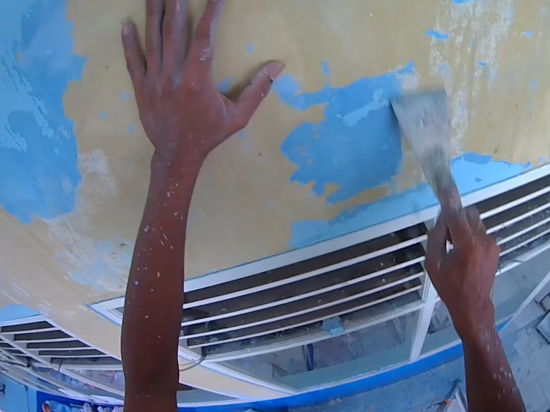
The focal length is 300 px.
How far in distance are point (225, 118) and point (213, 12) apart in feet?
0.321

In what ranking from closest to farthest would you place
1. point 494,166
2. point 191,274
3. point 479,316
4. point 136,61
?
point 136,61, point 479,316, point 494,166, point 191,274

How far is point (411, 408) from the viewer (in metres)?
2.267

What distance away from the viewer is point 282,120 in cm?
31.1

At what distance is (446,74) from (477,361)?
0.351 m

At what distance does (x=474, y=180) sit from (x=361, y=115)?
0.247 metres

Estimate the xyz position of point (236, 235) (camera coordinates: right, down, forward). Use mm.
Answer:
(-57, 43, 439)

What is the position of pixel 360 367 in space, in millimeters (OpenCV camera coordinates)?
(477, 1008, 1595)

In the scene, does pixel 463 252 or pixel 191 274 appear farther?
pixel 191 274

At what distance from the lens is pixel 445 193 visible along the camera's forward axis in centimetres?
28.2

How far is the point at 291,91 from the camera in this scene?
28.6 centimetres

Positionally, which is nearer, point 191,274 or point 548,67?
point 548,67

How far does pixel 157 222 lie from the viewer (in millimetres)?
281

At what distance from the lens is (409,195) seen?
415 millimetres

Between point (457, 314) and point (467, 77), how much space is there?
11.19 inches

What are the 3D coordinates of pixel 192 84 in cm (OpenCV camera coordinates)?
(-7.4, -10.0, 23.3)

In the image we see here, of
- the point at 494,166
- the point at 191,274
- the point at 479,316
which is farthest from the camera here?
the point at 191,274

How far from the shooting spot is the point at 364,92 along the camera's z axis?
289mm

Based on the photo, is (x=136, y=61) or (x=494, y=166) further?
(x=494, y=166)

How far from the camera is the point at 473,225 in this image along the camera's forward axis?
0.900 ft

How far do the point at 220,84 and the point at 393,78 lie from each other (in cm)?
17.9

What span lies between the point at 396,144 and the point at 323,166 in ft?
0.314

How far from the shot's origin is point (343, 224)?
44.3 centimetres
